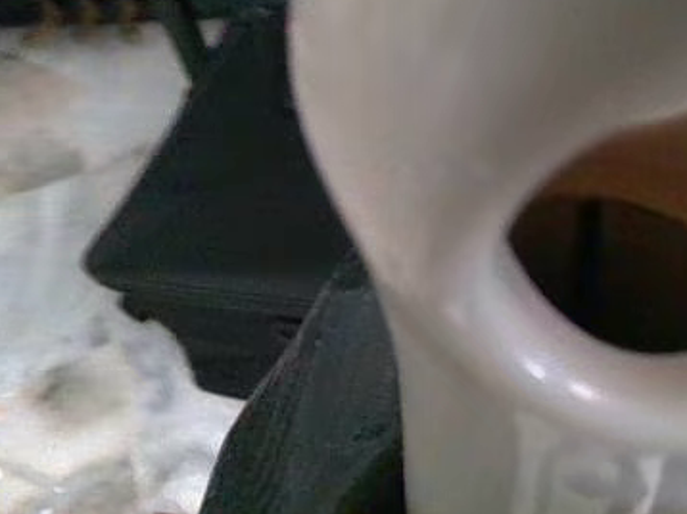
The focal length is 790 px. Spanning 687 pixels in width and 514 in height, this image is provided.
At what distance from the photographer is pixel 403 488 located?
0.202 ft

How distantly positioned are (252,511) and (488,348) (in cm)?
2.1

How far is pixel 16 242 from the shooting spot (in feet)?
3.649

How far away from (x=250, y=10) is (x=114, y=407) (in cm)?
49.1

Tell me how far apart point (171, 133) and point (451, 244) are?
821 millimetres

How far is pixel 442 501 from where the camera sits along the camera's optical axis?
0.059m

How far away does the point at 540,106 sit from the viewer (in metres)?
0.054

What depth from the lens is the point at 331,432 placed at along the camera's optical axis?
6.3 centimetres

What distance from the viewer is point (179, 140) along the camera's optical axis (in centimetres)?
83.8

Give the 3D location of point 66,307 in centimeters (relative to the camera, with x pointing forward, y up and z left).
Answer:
(102.7, -6.2, 34.2)

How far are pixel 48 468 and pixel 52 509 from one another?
1.82 inches

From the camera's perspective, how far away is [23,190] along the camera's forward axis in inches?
46.16

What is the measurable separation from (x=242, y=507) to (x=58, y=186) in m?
1.174

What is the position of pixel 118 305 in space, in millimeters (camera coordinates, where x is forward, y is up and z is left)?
(1002, -58, 273)

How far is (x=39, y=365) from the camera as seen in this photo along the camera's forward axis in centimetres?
98.6

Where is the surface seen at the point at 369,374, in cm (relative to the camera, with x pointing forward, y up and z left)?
(6.7, -1.0, -0.2)

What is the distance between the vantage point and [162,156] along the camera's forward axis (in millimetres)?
828

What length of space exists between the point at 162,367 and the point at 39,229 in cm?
31.3
